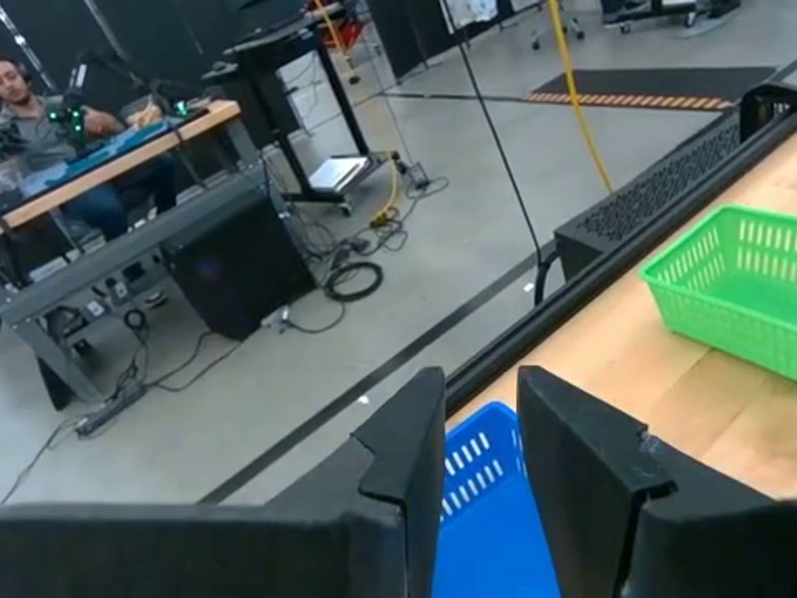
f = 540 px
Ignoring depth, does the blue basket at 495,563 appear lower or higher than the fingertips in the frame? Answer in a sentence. In the frame, the blue basket at 495,563 appears lower than the fingertips.
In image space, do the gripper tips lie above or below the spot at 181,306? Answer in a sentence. In the shot, the gripper tips are below the spot at 181,306.
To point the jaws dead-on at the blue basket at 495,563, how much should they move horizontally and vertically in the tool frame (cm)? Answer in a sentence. The sideways and vertical offset from the gripper's axis to the blue basket at 495,563 is 3.0 centimetres right and 19.8 centimetres down.
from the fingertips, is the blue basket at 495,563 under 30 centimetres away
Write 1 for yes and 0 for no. 1
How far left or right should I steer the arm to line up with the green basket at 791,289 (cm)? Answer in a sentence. To line the gripper up with the green basket at 791,289, it needs to move 26.5 centimetres right.
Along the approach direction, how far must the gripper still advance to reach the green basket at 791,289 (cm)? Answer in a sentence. The axial distance from the jaws to the green basket at 791,289 is 29.1 centimetres.
